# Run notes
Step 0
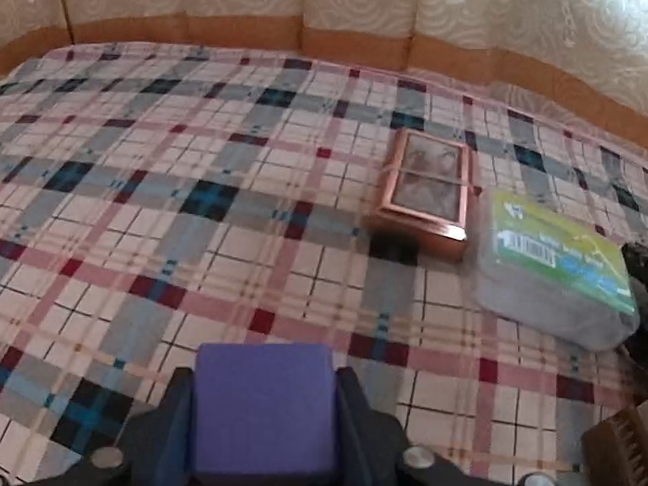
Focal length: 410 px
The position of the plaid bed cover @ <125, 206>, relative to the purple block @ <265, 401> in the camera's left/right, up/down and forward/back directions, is 0.06 m left, 0.07 m up and 0.08 m forward.
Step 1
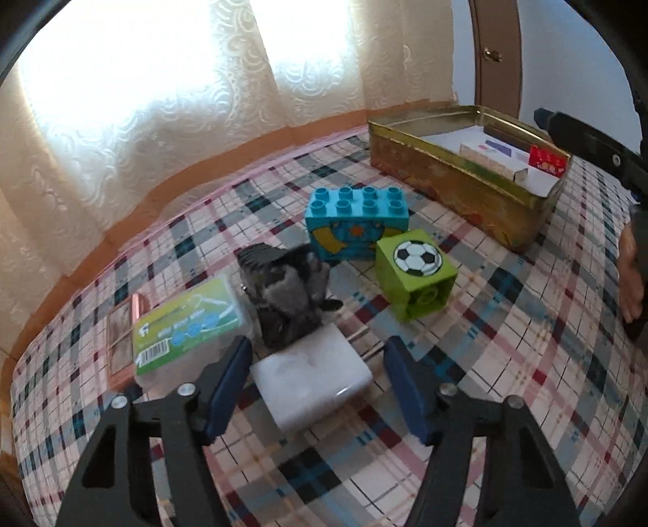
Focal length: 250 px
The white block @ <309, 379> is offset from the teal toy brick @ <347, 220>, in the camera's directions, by 0.02 m left, 0.08 m down and 0.04 m back.
